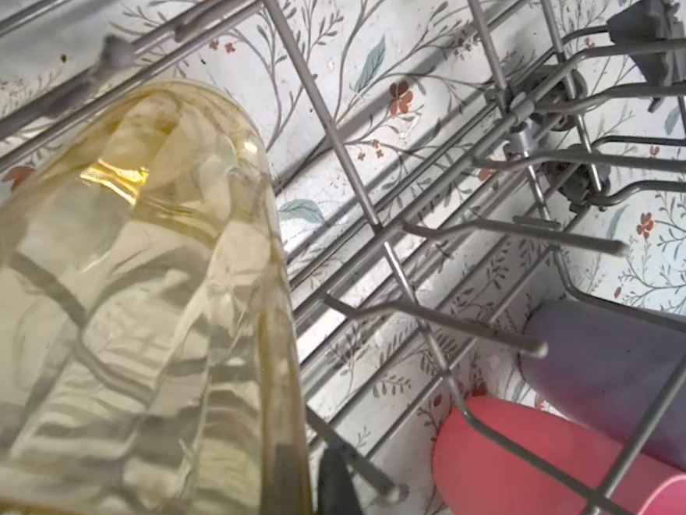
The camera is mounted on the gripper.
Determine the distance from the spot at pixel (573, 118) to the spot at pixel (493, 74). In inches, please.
About 2.6 in
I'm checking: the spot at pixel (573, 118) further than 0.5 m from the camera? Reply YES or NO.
NO
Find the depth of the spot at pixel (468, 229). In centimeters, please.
About 28.0 cm
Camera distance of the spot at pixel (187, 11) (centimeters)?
About 17.5 cm
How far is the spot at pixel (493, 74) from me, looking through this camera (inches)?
About 10.7 in
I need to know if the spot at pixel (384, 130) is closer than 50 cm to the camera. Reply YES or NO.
YES
